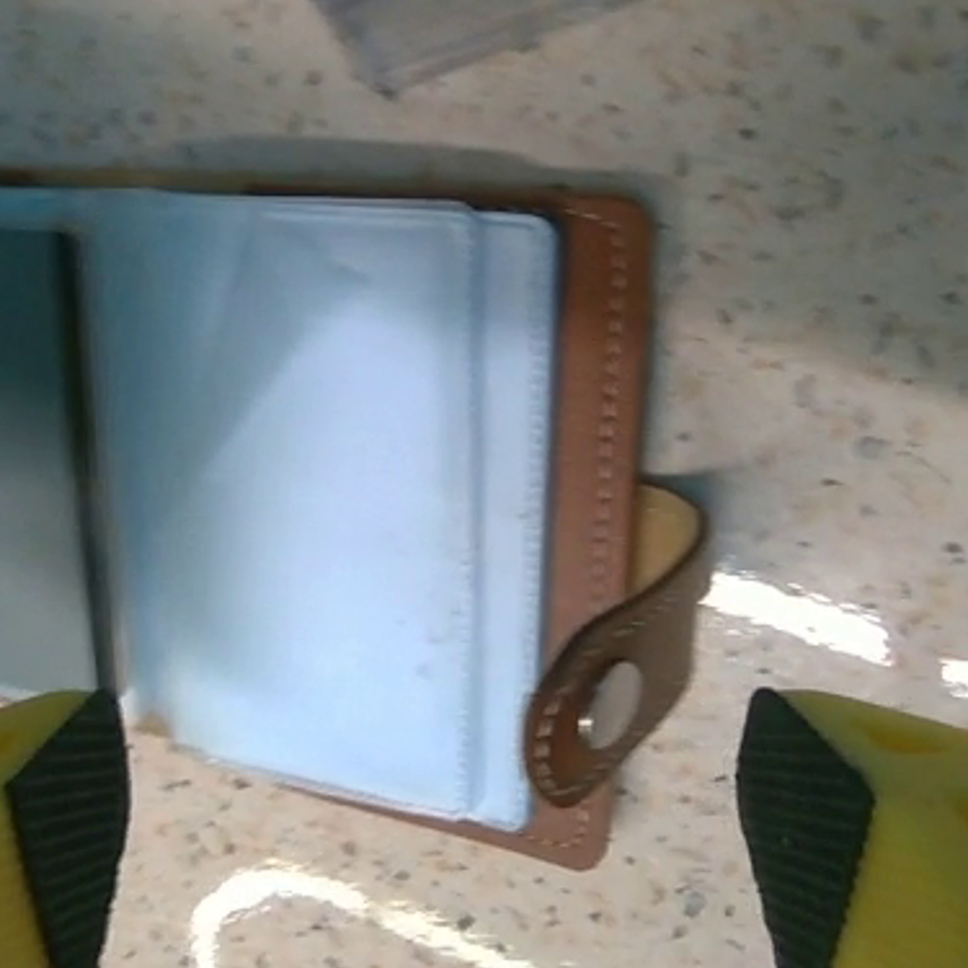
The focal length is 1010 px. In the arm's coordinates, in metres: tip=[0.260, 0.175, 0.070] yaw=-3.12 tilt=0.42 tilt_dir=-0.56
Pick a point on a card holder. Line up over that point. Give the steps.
Card holder: pixel (339, 512)
Spot straight below the gripper: (570, 526)
Gap right in the picture ~ -0.035 m
Gap up in the picture ~ -0.001 m
Picture right, in the arm's axes = (cos(yaw), sin(yaw)) = (cos(-3.12), sin(-3.12)) = (-1.000, -0.022)
Picture up, in the arm's axes = (-sin(yaw), cos(yaw)) = (0.022, -1.000)
Move = gap right * picture right + gap up * picture up = -0.035 * (-1.000, -0.022) + (-0.001) * (0.022, -1.000) = (0.035, 0.002) m
Target = tip + move = (0.260, 0.175) + (0.035, 0.002) = (0.295, 0.177) m
Distance to move = sqrt(0.035**2 + 0.002**2) = 0.035 m
Lined up before the move (within 0.02 m)? 0.035 >= 0.02, so no
